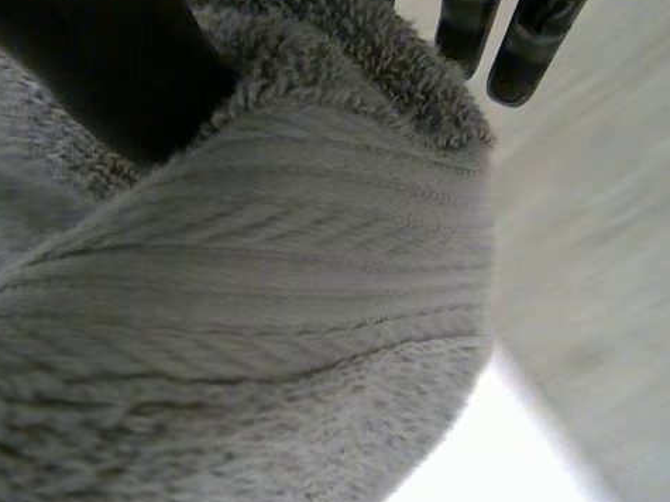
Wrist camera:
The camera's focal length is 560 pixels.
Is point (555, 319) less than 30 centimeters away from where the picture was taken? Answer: No
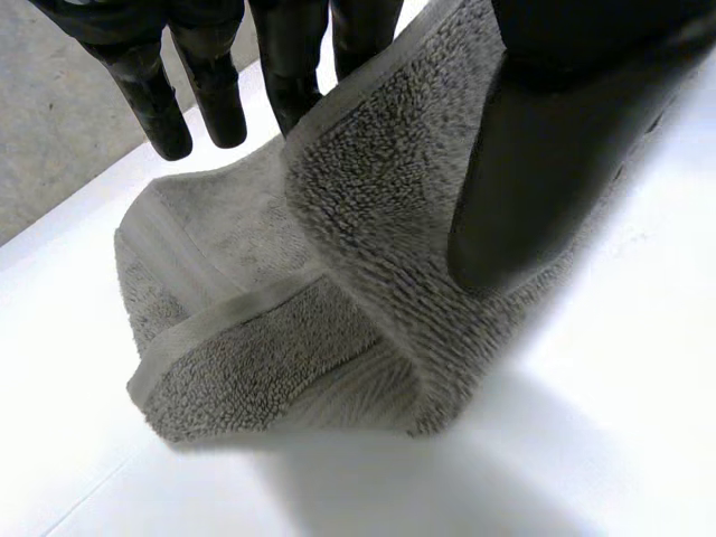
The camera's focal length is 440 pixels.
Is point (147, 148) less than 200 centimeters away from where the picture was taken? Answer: Yes
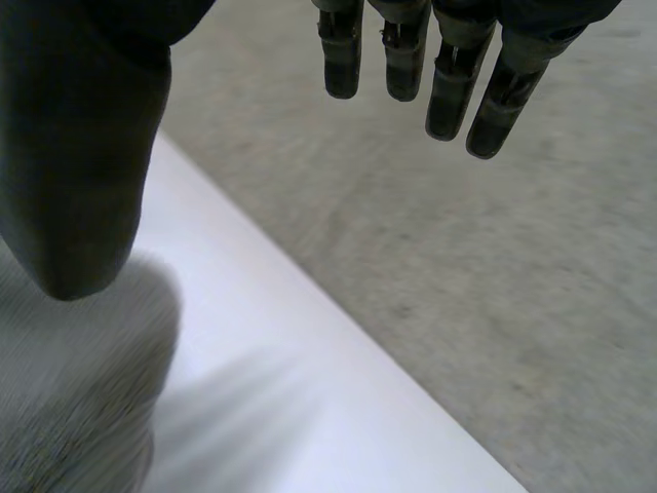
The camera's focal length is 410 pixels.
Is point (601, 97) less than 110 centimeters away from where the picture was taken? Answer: Yes
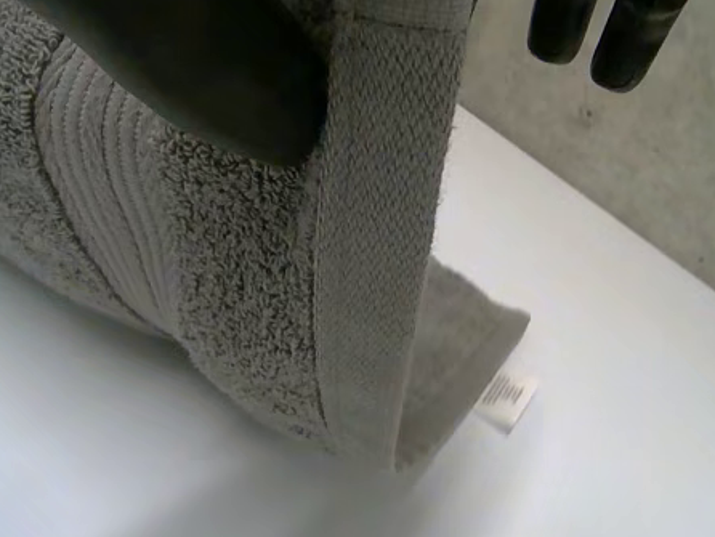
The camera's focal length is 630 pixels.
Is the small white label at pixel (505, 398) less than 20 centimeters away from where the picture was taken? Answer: No
